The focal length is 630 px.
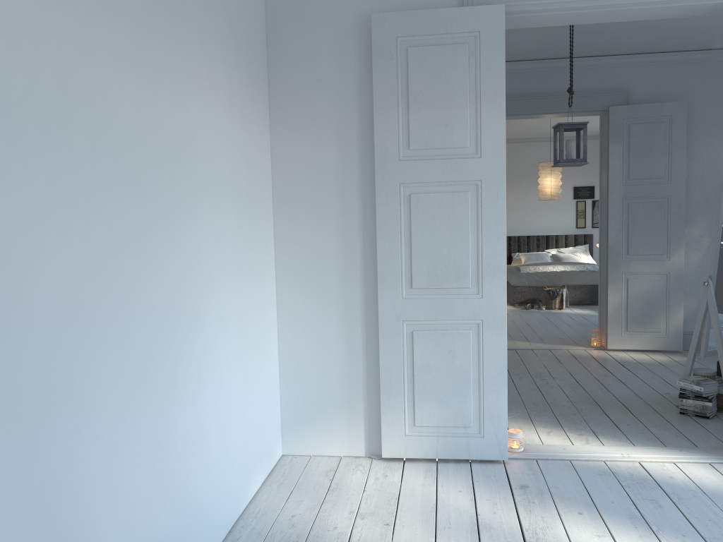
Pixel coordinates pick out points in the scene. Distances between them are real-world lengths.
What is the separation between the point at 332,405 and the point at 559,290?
6.37 metres

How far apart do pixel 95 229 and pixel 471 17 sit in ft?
7.41

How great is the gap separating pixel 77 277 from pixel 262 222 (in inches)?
66.0

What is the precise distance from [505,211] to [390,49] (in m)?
1.01

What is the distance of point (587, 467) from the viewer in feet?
10.6

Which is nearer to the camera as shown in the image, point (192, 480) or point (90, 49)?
point (90, 49)

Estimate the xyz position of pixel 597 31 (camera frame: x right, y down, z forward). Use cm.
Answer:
(193, -205, 512)

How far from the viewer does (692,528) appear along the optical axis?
2566 mm

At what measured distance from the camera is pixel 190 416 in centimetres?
226

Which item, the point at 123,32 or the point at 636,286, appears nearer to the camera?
the point at 123,32

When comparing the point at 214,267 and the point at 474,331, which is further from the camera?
the point at 474,331

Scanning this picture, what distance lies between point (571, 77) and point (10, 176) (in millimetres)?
4469

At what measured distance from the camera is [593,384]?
4.89m

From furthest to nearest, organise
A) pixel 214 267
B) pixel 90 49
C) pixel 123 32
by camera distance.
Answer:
pixel 214 267 > pixel 123 32 > pixel 90 49

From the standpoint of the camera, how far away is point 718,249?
13.1ft

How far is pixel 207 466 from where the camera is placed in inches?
95.2

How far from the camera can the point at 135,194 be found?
188cm

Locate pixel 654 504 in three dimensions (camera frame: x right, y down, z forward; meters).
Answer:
(1.30, 0.99, 2.78)

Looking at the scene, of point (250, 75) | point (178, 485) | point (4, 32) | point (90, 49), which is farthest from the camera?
point (250, 75)

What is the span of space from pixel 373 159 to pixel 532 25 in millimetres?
1115

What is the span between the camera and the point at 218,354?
2.55m

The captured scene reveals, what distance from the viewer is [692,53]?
5770 millimetres

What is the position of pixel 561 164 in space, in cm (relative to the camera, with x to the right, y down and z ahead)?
(154, -91, 480)
